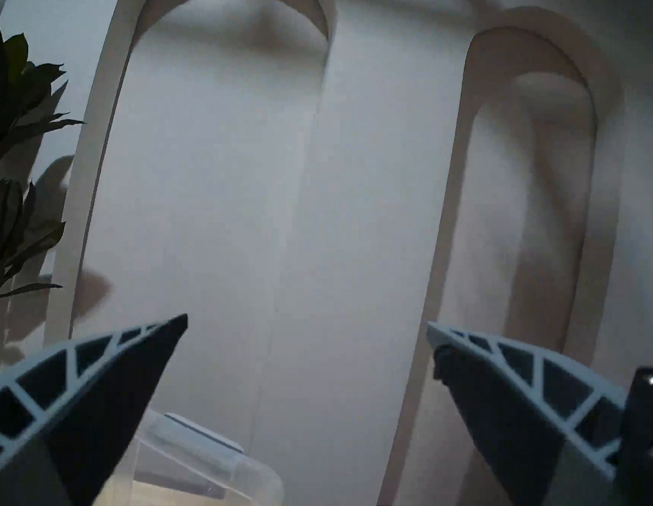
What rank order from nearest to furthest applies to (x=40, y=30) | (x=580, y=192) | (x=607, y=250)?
(x=40, y=30)
(x=607, y=250)
(x=580, y=192)

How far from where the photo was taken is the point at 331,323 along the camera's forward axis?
4.345 feet

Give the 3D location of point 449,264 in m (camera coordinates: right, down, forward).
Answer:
(0.526, 0.053, 1.581)

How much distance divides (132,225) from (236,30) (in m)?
0.91

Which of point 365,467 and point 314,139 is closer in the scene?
point 314,139

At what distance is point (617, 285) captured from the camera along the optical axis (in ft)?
4.87

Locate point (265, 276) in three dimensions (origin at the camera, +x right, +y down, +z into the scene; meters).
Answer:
(-0.239, 0.098, 1.453)

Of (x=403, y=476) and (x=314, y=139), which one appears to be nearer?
(x=314, y=139)

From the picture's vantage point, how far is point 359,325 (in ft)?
4.39

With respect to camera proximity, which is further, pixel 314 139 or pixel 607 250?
pixel 607 250

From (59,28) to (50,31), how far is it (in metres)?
0.04

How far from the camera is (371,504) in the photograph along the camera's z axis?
1.40 metres

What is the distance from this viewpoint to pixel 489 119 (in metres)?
1.58

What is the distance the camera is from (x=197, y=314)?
142.7 cm

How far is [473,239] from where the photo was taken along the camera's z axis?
5.224ft

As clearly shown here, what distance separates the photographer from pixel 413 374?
1558mm

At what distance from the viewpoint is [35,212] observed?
113.0 centimetres

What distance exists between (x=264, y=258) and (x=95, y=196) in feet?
2.35

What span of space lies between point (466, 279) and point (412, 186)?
0.53 metres

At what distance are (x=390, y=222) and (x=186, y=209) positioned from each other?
0.79m

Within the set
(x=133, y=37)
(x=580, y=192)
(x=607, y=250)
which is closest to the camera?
(x=133, y=37)

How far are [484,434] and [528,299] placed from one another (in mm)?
1795

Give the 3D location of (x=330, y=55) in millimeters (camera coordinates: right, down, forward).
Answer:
(20, -717, 1267)
